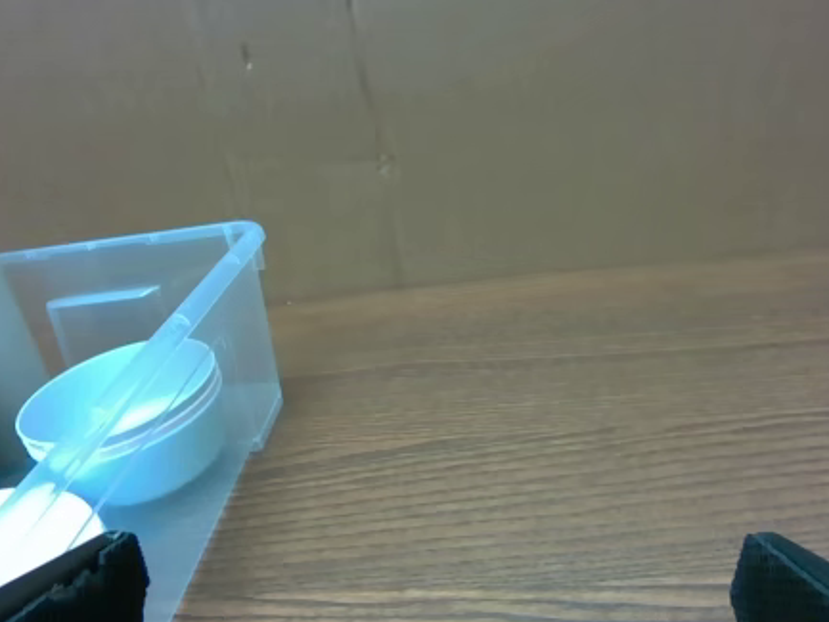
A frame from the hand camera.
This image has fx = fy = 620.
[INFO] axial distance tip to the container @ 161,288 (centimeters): 36
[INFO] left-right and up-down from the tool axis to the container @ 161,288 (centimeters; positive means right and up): -20, -8
